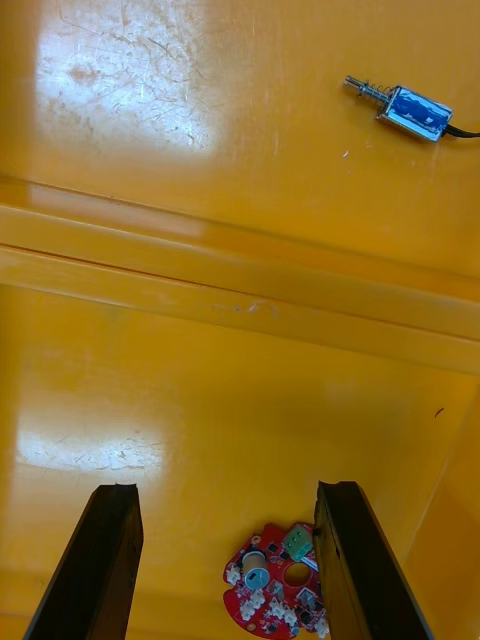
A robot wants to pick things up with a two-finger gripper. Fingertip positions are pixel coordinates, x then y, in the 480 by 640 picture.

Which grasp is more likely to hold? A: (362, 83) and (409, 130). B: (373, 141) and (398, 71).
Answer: B

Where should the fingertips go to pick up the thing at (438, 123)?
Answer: [[376, 146], [415, 69]]

